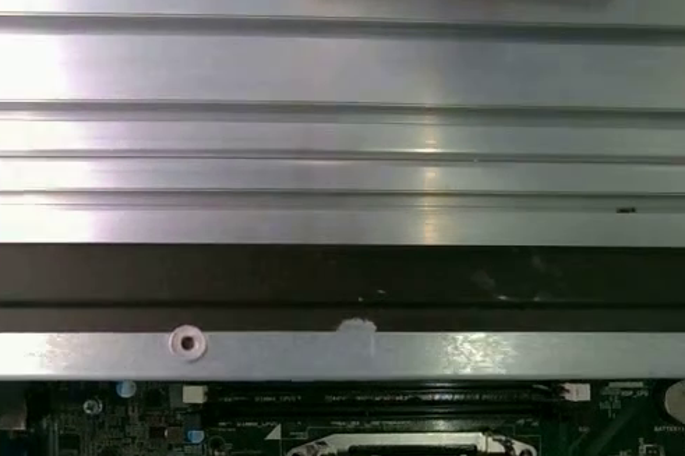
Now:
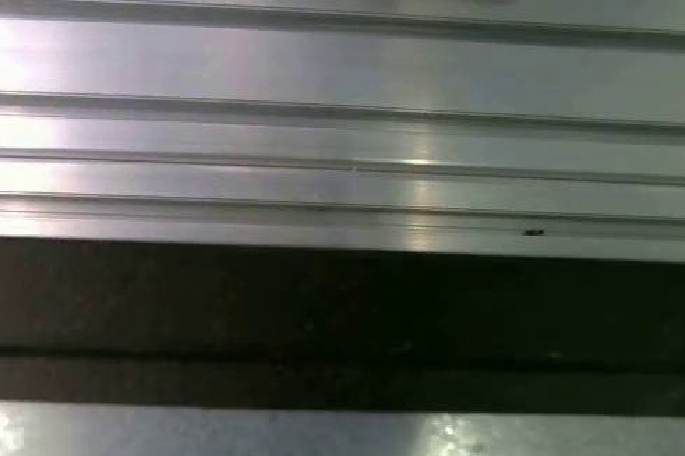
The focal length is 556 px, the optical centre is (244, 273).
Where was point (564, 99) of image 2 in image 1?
[655, 92]
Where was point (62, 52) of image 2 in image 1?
[221, 64]
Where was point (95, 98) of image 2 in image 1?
[251, 104]
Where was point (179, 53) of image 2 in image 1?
[322, 62]
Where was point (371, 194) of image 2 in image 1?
[489, 181]
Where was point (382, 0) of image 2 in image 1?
[497, 10]
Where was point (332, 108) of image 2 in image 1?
[455, 107]
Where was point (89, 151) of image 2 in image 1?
[248, 150]
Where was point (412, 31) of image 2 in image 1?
[522, 36]
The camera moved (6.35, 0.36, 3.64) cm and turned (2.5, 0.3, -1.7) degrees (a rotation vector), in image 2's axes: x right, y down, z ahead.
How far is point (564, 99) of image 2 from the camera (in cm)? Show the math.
Match in image 1: (655, 92)
Lens distortion: too large to triangulate
Estimated depth ≈ 22.8 cm
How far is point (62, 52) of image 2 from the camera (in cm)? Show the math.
Match in image 1: (221, 64)
Lens distortion: small
Without the rotation = (221, 64) rotated by (-2.5, -0.3, 1.7) degrees = (224, 91)
Disparity in x = 224 − 62 = 162 px
Pixels from centre = 224 − 244 = -20 px
Depth = (focal length × move right − pixels from centre × move ahead) ÷ disparity = (556 × 6.35 − (-20) × 3.64) ÷ 162 = (3530.6 − (-72.8)) ÷ 162 = 3603.4 ÷ 162 = 22.2 cm
